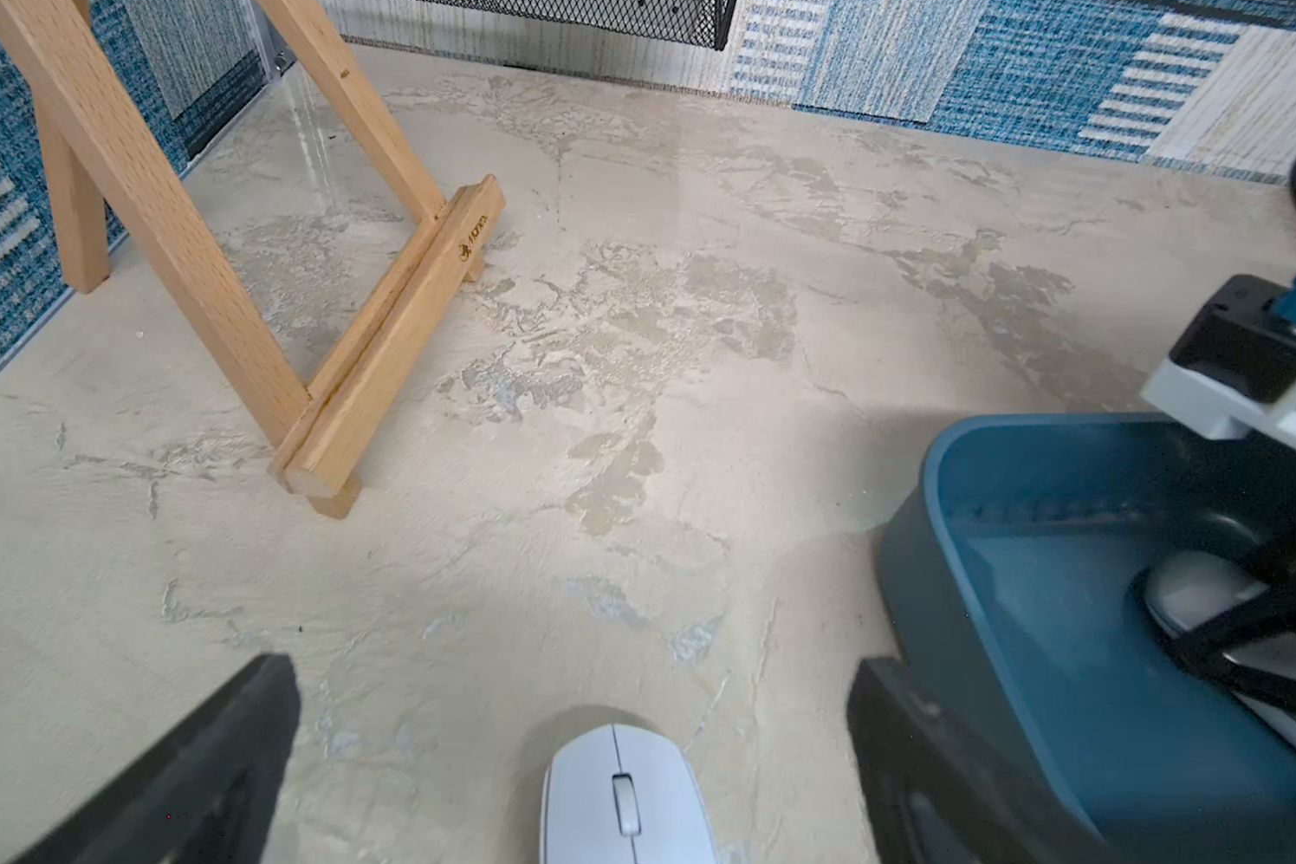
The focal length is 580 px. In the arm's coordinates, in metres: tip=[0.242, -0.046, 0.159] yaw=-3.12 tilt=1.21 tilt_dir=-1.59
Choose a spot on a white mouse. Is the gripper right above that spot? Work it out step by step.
White mouse: pixel (628, 804)
Where the gripper would land: (540, 798)
Error right in the picture ≈ 0.027 m
Error up in the picture ≈ -0.003 m
Picture right, in the arm's axes = (cos(yaw), sin(yaw)) = (cos(-3.12), sin(-3.12)) = (-1.000, -0.022)
Picture up, in the arm's axes = (-sin(yaw), cos(yaw)) = (0.022, -1.000)
Move = error right × picture right + error up × picture up = 0.027 × (-1.000, -0.022) + (-0.003) × (0.022, -1.000) = (-0.027, 0.002) m
New position = tip + move = (0.242, -0.046) + (-0.027, 0.002) = (0.215, -0.044) m
Distance to move = √((-0.027)² + 0.002²) = 0.027 m
Lined up (within 0.02 m)? 0.027 ≥ 0.02, so no
